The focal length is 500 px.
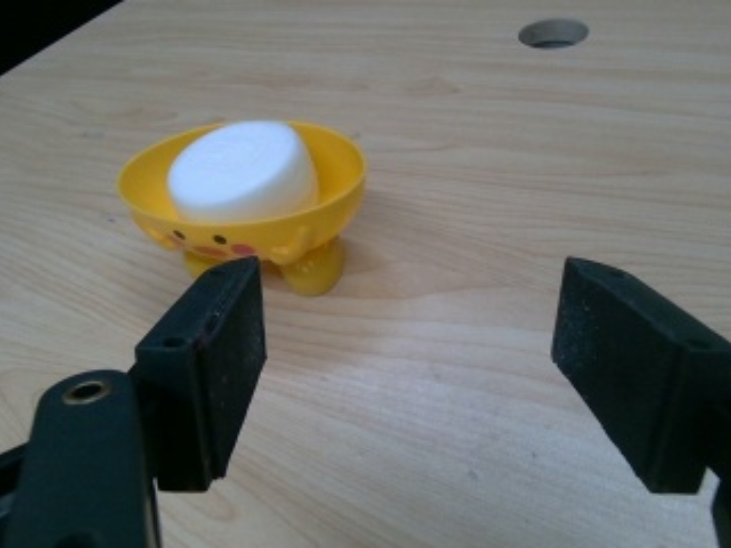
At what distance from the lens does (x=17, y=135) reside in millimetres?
426

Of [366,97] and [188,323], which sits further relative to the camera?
[366,97]

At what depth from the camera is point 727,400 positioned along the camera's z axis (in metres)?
0.068

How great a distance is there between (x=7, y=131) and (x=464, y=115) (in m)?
0.396

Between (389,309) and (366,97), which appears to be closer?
(389,309)

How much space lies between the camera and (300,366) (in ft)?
0.709

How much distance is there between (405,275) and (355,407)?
0.071 metres

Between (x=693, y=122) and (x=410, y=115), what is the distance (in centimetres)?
16.5

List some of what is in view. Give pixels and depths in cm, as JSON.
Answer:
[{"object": "white round block", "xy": [243, 172], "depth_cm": 21.0}, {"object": "small yellow duck-faced bowl", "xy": [282, 240], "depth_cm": 20.5}]

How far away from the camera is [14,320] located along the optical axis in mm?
272

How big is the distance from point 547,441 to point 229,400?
13.5 centimetres

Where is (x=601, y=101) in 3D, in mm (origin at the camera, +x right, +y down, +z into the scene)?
(145, -106, 302)

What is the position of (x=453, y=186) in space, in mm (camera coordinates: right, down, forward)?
(49, -49, 275)

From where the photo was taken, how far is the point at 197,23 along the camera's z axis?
0.516m

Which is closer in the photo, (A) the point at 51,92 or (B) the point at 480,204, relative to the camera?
(B) the point at 480,204

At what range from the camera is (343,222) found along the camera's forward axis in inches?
8.45

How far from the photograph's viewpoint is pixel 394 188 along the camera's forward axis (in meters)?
0.282

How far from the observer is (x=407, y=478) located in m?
0.177
